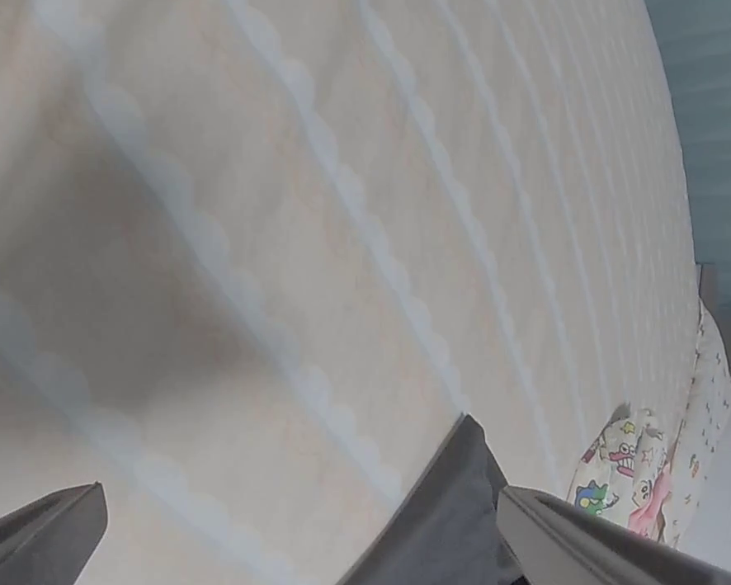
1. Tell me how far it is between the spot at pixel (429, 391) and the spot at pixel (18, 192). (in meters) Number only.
0.234
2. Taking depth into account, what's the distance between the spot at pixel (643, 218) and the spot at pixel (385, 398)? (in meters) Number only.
0.630
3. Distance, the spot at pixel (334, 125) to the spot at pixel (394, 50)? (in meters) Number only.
0.071
